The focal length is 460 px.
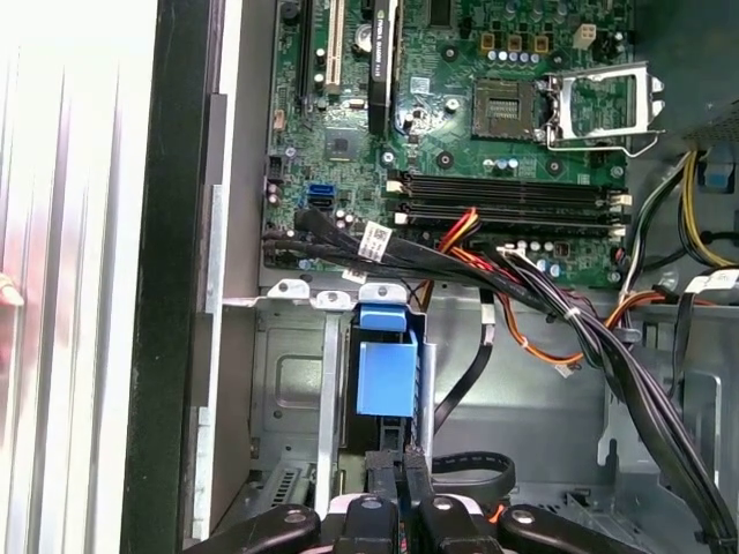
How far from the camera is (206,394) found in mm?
155

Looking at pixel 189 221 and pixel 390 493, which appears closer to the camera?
pixel 390 493

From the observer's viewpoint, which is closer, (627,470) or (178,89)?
(178,89)

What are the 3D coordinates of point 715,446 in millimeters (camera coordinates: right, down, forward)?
(169, 80, 220)

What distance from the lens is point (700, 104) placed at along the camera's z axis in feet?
0.836

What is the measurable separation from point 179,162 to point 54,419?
270 millimetres

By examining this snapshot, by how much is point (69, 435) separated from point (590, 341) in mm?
346

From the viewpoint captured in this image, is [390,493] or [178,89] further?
[178,89]

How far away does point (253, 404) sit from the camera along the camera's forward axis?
315 millimetres

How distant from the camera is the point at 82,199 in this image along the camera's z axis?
0.324 m

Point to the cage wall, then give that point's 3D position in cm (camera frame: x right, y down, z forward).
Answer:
(289, 392), at (-5.4, 7.7, 31.7)

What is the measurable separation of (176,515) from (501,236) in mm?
242

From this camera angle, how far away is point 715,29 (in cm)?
24.6

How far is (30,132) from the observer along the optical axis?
326 millimetres

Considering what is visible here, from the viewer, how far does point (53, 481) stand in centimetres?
32.0

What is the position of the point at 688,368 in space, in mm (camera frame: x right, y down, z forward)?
(170, 46, 240)

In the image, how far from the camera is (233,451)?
0.260 meters
